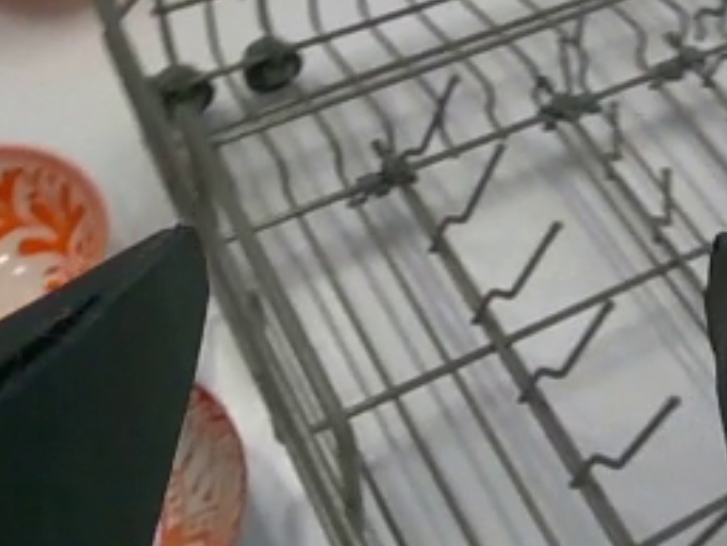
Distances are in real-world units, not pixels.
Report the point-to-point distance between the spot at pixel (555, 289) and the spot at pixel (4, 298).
Approximately 0.269 m.
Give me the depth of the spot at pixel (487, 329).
Approximately 0.547 m.
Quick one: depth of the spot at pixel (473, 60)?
Approximately 0.650 m.
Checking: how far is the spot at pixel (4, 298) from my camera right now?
Approximately 0.563 m.
